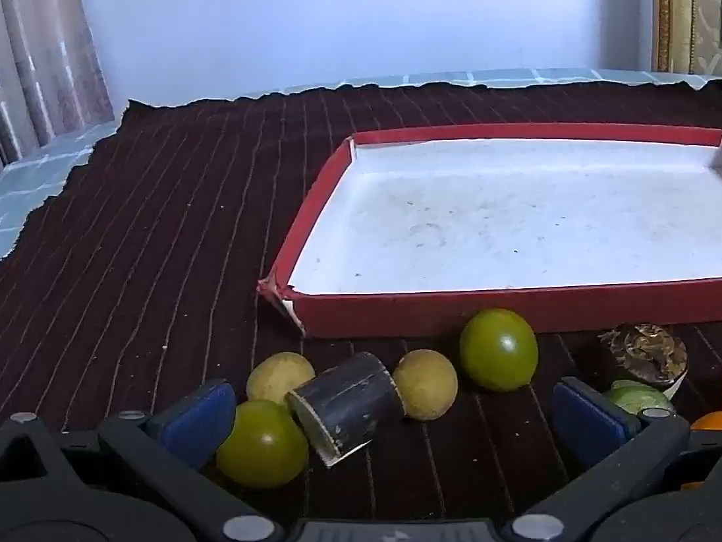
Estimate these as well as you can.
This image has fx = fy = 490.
the green fruit seen at <499, 345> width estimate	1.2 inches.
the green fruit seen at <499, 345> camera range	7.3 inches.
